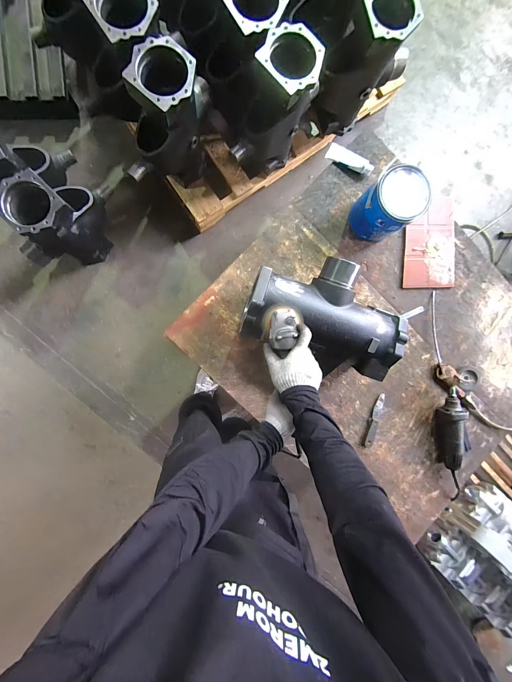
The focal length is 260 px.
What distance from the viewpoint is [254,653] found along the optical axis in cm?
20.2

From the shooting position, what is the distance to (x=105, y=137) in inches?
45.97

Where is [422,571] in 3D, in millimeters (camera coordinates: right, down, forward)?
(176, 247, 293)

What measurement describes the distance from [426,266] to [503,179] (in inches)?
52.69

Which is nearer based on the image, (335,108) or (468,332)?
(468,332)

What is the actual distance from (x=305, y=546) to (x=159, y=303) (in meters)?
1.134

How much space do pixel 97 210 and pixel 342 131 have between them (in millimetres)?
1155

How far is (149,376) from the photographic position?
4.261 ft

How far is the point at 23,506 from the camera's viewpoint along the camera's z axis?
169.5 cm

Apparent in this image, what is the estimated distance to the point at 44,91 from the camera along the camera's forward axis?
1.028m

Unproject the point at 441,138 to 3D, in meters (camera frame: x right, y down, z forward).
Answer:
(1.044, -1.153, 1.506)

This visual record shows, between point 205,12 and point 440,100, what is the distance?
4.650 feet

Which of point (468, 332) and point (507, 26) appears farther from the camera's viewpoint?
point (507, 26)

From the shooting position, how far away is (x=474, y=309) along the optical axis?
94.6 cm

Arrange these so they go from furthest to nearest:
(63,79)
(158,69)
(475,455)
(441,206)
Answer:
(63,79) → (475,455) → (441,206) → (158,69)

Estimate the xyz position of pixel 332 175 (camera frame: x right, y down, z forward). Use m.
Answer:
(0.244, -0.538, 0.847)

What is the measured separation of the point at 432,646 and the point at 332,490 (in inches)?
6.53

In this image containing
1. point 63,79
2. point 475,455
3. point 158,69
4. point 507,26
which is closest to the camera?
point 158,69

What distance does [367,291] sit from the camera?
2.865 ft

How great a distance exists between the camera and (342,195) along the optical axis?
85.7cm

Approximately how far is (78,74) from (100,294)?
962mm

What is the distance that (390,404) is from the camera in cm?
90.7

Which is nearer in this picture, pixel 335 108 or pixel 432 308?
pixel 432 308
